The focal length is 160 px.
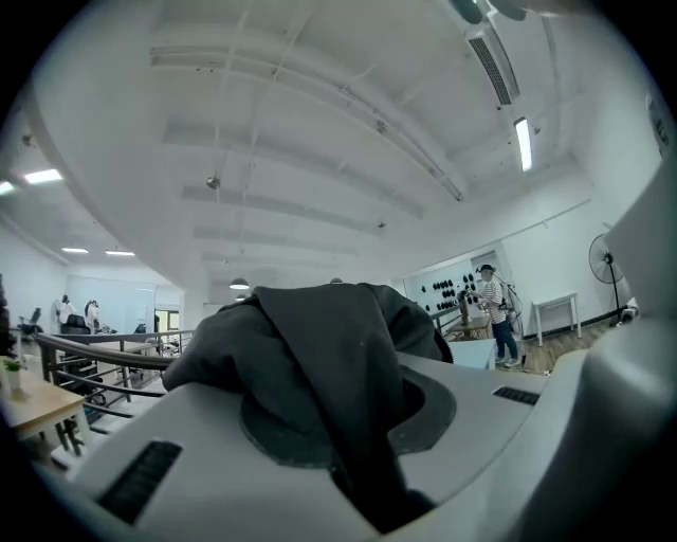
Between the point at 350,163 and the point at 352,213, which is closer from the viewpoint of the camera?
the point at 350,163

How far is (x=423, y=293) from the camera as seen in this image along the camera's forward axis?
541.7 cm

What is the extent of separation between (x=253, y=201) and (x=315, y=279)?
4.684 meters

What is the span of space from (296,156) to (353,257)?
4.257m

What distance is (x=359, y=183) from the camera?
282.9 cm

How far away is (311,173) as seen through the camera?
2.379 metres

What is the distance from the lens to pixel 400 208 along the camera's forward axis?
3.506 meters

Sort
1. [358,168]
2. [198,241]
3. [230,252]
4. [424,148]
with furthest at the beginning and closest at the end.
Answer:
[230,252] → [198,241] → [358,168] → [424,148]

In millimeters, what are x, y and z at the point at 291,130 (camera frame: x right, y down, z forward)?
(-660, -1887, 1712)

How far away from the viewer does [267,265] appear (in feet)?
17.470

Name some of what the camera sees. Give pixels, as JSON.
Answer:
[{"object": "person", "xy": [493, 314]}, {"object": "dark cloth", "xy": [318, 361]}]

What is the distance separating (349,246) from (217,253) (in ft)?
14.682

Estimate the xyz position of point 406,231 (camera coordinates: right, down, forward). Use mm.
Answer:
(2003, -1154, 4530)

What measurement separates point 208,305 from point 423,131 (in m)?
8.035

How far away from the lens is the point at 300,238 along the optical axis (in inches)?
186.53

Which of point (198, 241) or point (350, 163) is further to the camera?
point (198, 241)

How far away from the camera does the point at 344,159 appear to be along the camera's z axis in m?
2.310

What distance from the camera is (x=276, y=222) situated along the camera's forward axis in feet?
12.343
